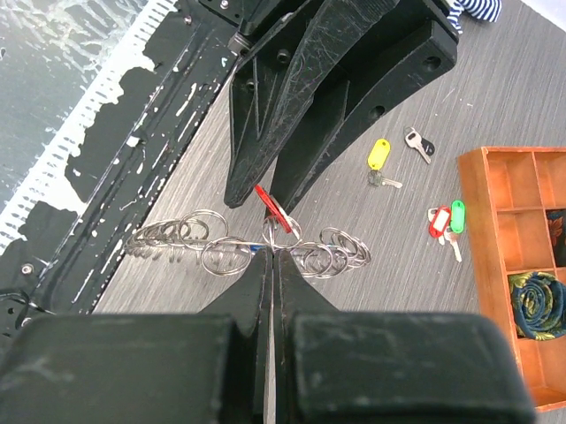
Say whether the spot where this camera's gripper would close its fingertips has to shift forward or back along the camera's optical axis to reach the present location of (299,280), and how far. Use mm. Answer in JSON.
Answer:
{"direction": "back", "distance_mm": 44}

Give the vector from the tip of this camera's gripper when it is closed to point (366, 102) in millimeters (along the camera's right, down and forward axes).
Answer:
(45, -73, 17)

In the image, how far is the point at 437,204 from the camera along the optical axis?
49.6 cm

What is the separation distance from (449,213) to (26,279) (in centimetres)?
52.9

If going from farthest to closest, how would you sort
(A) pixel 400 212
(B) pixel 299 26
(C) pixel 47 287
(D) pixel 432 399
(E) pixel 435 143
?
(E) pixel 435 143 > (A) pixel 400 212 > (C) pixel 47 287 > (B) pixel 299 26 > (D) pixel 432 399

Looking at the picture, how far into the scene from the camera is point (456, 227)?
49.3cm

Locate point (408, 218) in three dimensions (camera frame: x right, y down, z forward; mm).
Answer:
(180, 4, 481)

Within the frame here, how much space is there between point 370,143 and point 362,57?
0.330 metres

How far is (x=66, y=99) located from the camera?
0.395m

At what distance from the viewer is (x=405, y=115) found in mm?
506

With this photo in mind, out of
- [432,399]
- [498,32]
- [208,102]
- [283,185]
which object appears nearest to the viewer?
[432,399]

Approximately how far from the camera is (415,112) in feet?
1.676

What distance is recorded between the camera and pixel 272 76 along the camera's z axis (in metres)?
0.185

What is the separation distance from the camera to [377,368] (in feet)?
0.103

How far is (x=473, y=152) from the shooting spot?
484 mm

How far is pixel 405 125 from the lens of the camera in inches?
19.82

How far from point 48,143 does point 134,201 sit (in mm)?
113

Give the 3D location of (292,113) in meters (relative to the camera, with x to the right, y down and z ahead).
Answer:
(0.007, -0.048, 0.163)

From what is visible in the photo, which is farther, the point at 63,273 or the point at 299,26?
the point at 63,273

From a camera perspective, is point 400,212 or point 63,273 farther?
point 400,212

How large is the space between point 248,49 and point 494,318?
18.53 inches

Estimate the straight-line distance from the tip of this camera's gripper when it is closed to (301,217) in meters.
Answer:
0.296

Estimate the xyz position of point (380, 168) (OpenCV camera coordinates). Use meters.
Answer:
(0.142, -0.066, 0.480)

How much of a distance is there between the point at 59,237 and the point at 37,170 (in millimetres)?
77

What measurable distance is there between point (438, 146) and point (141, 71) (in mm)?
420

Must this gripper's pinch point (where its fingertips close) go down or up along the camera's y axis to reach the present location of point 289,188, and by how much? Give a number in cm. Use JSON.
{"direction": "up", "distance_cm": 3.2}
